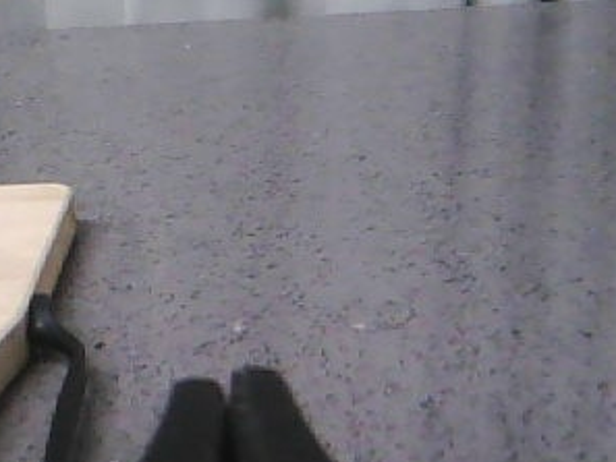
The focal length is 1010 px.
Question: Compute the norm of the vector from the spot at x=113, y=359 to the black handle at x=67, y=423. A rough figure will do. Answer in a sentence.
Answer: The distance is about 4cm.

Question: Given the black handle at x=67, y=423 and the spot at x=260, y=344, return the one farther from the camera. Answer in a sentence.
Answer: The spot at x=260, y=344 is farther.

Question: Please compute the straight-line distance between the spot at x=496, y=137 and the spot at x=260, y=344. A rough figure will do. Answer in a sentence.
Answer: I'd say 20cm.

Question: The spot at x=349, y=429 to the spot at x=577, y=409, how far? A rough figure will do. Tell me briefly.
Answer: Looks like 6cm.

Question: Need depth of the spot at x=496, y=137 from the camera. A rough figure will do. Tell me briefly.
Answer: Close to 47cm.

